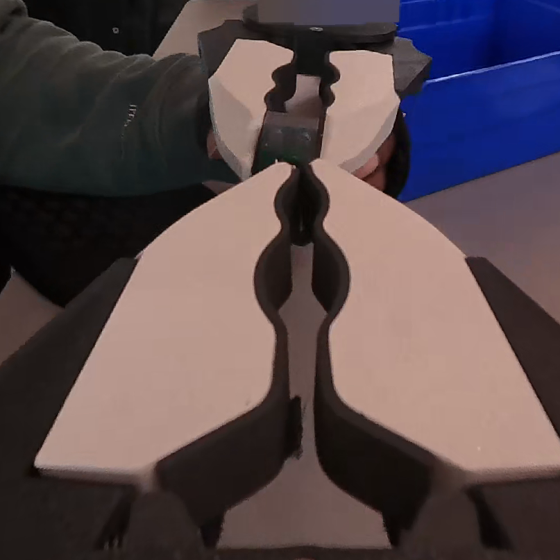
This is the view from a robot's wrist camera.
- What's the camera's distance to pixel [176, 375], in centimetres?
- 7.8 cm
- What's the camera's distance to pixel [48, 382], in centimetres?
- 7.8 cm
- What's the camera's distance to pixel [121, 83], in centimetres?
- 34.6 cm
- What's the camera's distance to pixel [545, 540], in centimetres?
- 6.0 cm
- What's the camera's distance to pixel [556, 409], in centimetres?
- 7.2 cm
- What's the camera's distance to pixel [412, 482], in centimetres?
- 7.0 cm
